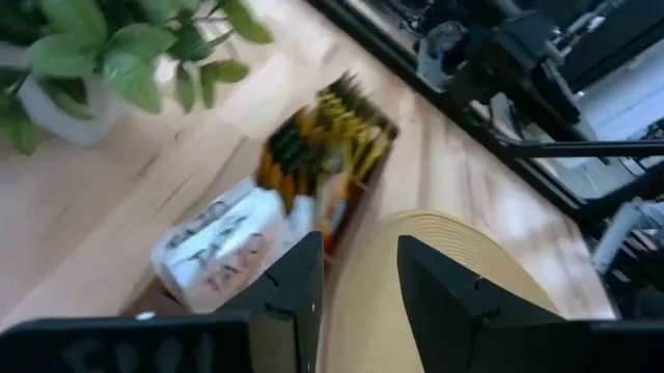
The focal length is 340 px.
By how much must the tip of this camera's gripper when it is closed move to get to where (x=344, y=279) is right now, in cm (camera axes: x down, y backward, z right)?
(5.0, -15.1, -0.2)

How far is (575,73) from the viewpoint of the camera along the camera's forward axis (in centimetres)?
340.5

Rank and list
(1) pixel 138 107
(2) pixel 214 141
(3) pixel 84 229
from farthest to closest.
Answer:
(2) pixel 214 141 > (3) pixel 84 229 > (1) pixel 138 107

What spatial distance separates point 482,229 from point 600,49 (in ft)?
13.086

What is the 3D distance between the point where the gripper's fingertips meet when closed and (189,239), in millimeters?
77

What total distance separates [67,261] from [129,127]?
0.099 meters

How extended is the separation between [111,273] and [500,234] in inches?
17.16

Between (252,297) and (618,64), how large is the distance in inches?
175.12

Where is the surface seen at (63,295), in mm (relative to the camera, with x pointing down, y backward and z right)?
(51, -160, -130)

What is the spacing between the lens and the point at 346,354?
226mm

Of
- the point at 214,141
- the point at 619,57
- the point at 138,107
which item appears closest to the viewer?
the point at 138,107

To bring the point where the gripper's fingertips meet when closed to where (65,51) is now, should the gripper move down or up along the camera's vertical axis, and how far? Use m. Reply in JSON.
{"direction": "up", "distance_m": 0.068}

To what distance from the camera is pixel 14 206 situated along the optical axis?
0.168m

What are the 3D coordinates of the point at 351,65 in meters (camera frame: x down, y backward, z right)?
(-0.175, -0.473, 0.023)

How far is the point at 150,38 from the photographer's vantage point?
13.3 cm

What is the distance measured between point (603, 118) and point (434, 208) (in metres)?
4.391

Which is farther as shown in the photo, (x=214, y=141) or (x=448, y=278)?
(x=214, y=141)

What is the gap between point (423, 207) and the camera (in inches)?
14.96

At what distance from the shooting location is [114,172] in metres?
0.205

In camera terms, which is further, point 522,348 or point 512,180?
point 512,180

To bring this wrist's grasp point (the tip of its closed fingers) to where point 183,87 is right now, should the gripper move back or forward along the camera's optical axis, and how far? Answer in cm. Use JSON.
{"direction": "forward", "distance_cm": 5.5}

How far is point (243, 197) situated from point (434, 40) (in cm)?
64.9

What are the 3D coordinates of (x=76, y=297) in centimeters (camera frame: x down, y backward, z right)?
(5.3, -16.2, -12.6)

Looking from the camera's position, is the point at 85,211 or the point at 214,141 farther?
the point at 214,141

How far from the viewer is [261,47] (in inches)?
14.65

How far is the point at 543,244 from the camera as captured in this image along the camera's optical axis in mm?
511

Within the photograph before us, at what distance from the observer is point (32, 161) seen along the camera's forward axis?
184 millimetres
